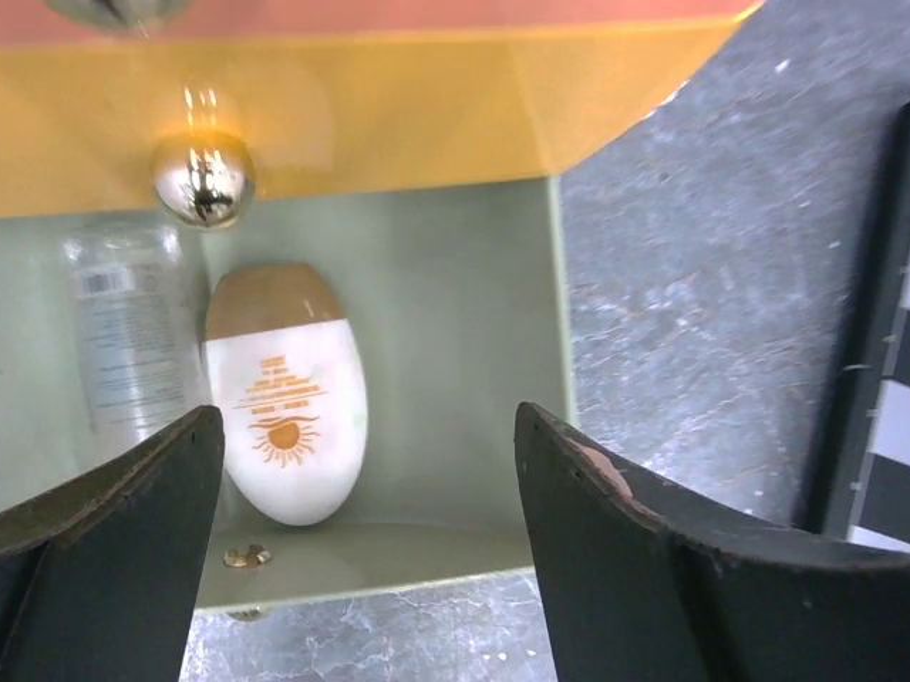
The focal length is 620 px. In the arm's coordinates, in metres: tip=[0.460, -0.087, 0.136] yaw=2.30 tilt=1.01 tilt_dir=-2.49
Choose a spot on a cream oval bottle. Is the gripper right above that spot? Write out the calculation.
Cream oval bottle: pixel (283, 361)
Spot straight below the gripper: (342, 419)
Gap right in the image ≈ -0.022 m
Gap up in the image ≈ 0.021 m
Image right, in the arm's axes = (cos(yaw), sin(yaw)) = (cos(2.30), sin(2.30)) = (-0.666, 0.746)
Image up, in the arm's axes = (-sin(yaw), cos(yaw)) = (-0.746, -0.666)
Move = gap right × image right + gap up × image up = -0.022 × (-0.666, 0.746) + 0.021 × (-0.746, -0.666) = (-0.001, -0.030) m
Goal = tip + move = (0.460, -0.087) + (-0.001, -0.030) = (0.459, -0.117) m
Length of the move = √((-0.001)² + (-0.030)²) = 0.030 m
Lined up (within 0.02 m)? 0.030 ≥ 0.02, so no
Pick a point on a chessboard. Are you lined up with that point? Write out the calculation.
Chessboard: pixel (890, 489)
Spot straight below the gripper: (342, 419)
Gap right in the image ≈ 0.258 m
Gap up in the image ≈ -0.034 m
Image right, in the arm's axes = (cos(yaw), sin(yaw)) = (cos(2.30), sin(2.30)) = (-0.666, 0.746)
Image up, in the arm's axes = (-sin(yaw), cos(yaw)) = (-0.746, -0.666)
Move = gap right × image right + gap up × image up = 0.258 × (-0.666, 0.746) + (-0.034) × (-0.746, -0.666) = (-0.146, 0.215) m
Goal = tip + move = (0.460, -0.087) + (-0.146, 0.215) = (0.314, 0.128) m
Length of the move = √((-0.146)² + 0.215²) = 0.260 m
Lined up (within 0.02 m)? 0.260 ≥ 0.02, so no
